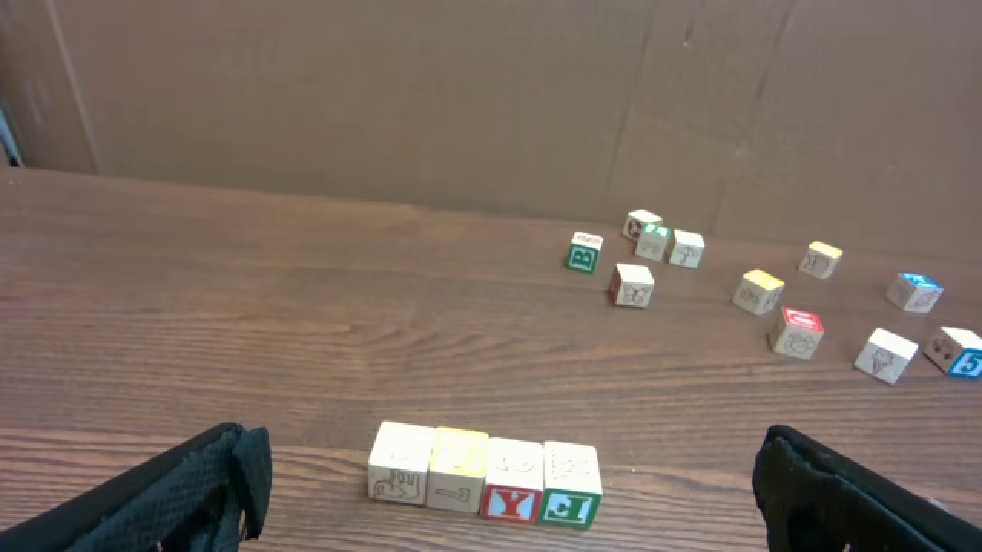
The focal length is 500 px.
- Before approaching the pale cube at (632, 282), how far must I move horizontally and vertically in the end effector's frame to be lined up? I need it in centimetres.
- The sideways and vertical offset from the gripper's axis to the pale cube at (632, 282) is 12.7 centimetres to the right and 13.2 centimetres down.
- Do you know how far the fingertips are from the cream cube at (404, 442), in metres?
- Something like 0.185 metres.
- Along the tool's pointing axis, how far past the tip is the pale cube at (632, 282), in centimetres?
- Something like 33.4 centimetres.
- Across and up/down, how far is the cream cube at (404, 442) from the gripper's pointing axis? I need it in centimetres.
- The gripper should go 4.7 centimetres to the left and 12.4 centimetres down.
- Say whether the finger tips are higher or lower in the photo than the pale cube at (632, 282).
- In the photo, the finger tips appear lower than the pale cube at (632, 282).
